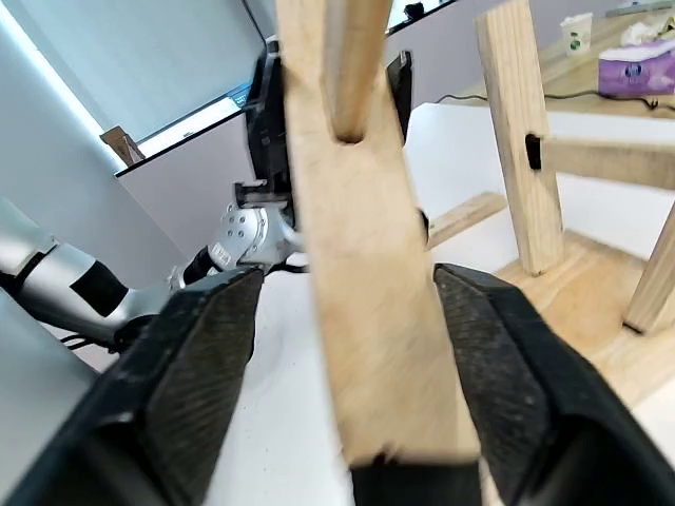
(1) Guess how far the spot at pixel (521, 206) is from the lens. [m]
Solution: 0.272 m.
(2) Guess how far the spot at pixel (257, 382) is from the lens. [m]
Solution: 0.380 m.
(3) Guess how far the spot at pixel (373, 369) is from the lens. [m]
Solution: 0.098 m.
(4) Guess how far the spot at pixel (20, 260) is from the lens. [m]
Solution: 0.297 m.
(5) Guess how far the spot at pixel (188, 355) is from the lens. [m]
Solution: 0.062 m.
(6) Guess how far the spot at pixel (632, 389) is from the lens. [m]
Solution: 0.203 m.
